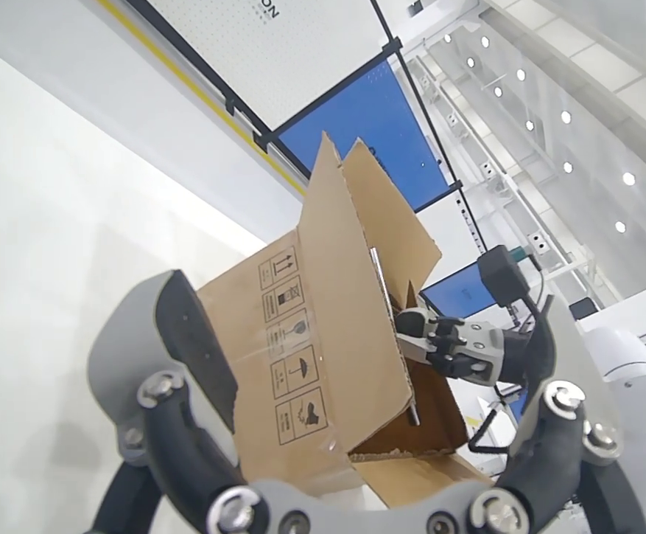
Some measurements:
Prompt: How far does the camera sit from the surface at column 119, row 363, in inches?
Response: 3.5 in, roughly.

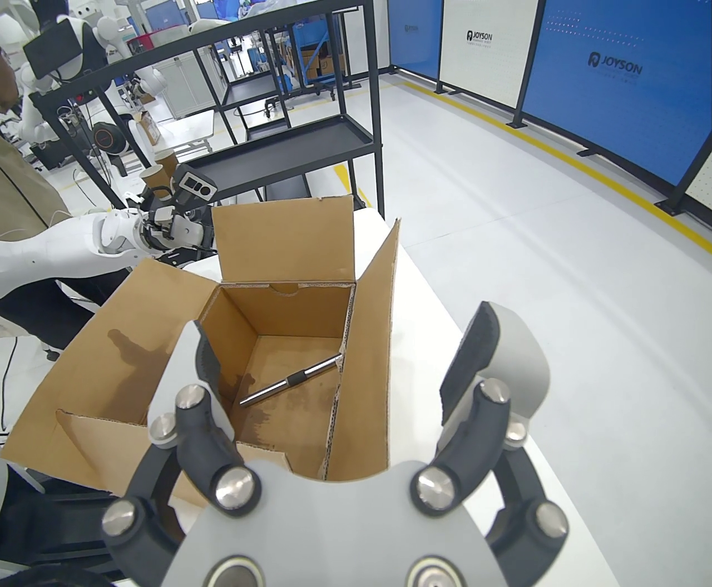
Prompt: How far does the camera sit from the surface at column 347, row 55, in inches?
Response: 131.7 in, roughly.

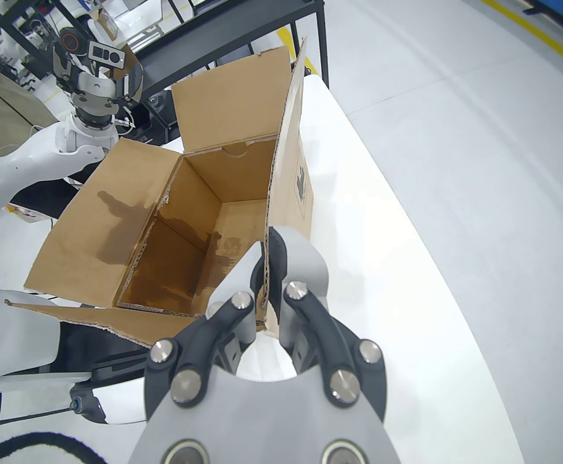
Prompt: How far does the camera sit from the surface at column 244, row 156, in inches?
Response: 14.5 in, roughly.

